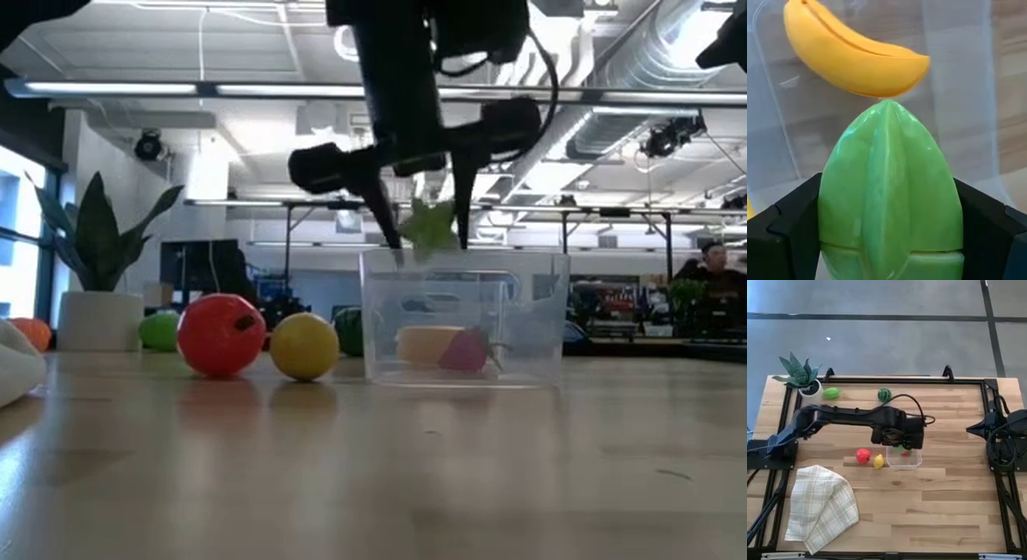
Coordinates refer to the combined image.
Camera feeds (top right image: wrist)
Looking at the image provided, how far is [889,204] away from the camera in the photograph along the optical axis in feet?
0.259

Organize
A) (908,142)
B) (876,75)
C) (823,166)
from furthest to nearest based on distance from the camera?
1. (823,166)
2. (876,75)
3. (908,142)

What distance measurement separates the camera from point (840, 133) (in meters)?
0.189

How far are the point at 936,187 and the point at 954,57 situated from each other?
5.72 inches

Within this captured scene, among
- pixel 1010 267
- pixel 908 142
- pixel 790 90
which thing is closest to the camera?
pixel 1010 267

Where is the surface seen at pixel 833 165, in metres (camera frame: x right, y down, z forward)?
(-0.019, 0.009, 0.086)

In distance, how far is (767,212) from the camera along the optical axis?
2.60 inches

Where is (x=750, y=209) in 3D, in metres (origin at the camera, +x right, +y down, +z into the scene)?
(-0.094, 0.048, 0.164)

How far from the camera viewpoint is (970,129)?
0.221 meters

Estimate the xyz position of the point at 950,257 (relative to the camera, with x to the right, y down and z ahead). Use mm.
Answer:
(20, 37, 81)

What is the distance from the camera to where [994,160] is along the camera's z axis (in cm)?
23.7

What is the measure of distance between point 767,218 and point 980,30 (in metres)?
0.200

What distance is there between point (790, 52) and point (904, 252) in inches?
5.74

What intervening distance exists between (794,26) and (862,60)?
0.041 meters

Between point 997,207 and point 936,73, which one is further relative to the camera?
point 936,73

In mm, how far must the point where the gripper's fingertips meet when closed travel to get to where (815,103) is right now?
98

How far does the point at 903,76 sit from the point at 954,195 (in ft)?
0.296

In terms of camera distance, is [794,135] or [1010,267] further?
[794,135]

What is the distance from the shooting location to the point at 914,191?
8.2 centimetres

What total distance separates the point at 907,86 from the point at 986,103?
9.3cm

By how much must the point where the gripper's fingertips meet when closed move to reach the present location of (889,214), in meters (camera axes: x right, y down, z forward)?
(0.001, 0.003, -0.031)

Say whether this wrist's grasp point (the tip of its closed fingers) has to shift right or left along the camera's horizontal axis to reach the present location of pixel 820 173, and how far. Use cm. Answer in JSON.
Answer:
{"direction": "left", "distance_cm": 2.7}

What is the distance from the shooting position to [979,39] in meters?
0.202

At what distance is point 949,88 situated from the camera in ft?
0.673

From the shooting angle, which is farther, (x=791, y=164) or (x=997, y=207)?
(x=791, y=164)

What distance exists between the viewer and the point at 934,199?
3.23 inches

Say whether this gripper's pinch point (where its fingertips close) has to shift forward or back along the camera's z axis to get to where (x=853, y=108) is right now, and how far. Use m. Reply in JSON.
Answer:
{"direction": "forward", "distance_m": 0.077}
